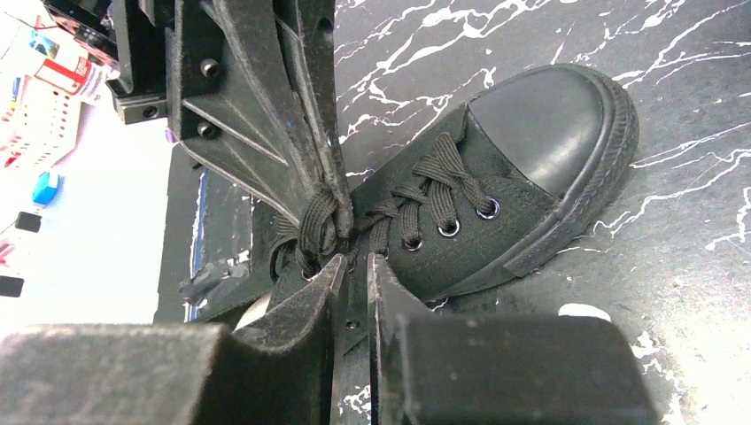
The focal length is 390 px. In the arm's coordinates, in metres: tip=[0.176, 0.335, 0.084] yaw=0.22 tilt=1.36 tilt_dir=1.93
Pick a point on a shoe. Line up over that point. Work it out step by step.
Shoe: pixel (496, 188)
Going straight down, the gripper lands at: (431, 296)
Error right in the image ≈ 0.052 m
Error up in the image ≈ 0.027 m
Image right, in the arm's axes = (cos(yaw), sin(yaw)) = (cos(0.22), sin(0.22)) = (0.976, 0.218)
Image up, in the arm's axes = (-sin(yaw), cos(yaw)) = (-0.218, 0.976)
Move = error right × image right + error up × image up = 0.052 × (0.976, 0.218) + 0.027 × (-0.218, 0.976) = (0.045, 0.038) m
New position = tip + move = (0.176, 0.335) + (0.045, 0.038) = (0.221, 0.373) m
Distance to move = √(0.045² + 0.038²) = 0.059 m
Lined up before the move (within 0.02 m)? 0.059 ≥ 0.02, so no
